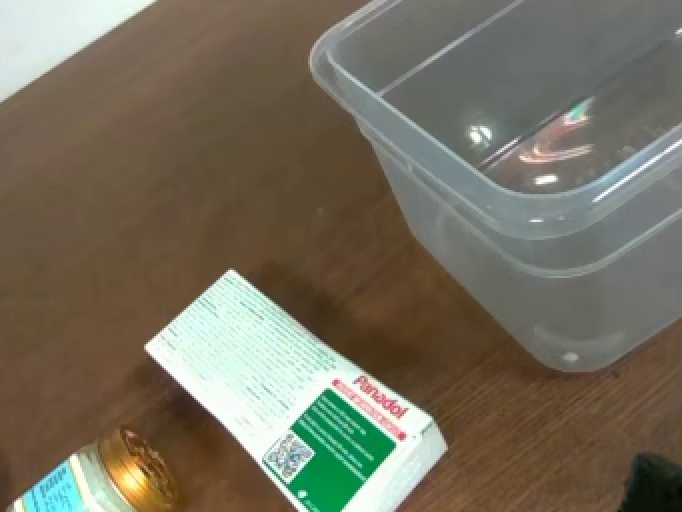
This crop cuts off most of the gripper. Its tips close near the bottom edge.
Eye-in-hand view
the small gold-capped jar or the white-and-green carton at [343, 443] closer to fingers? The white-and-green carton.
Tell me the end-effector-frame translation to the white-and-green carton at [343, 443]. 10 mm right, 74 mm down and 94 mm forward.
